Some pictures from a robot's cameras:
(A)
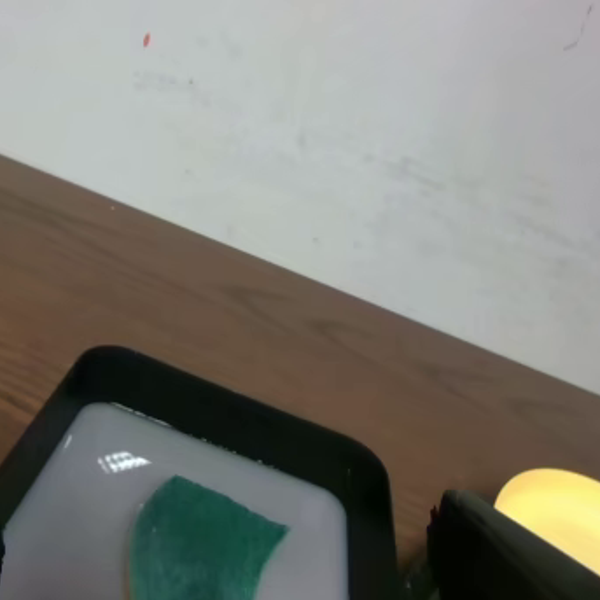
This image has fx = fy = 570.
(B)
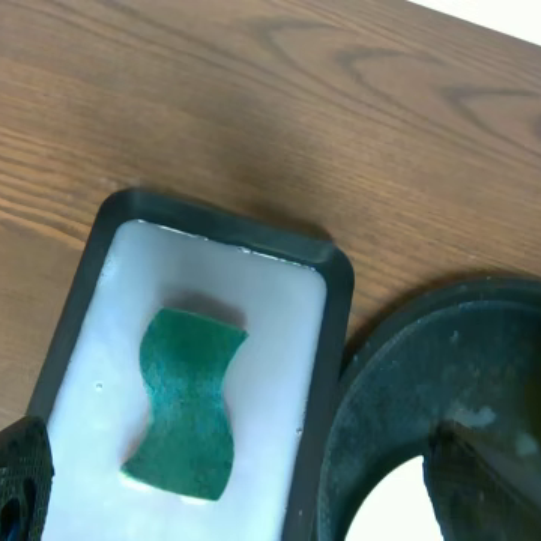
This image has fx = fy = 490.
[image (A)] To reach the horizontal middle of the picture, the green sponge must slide right.
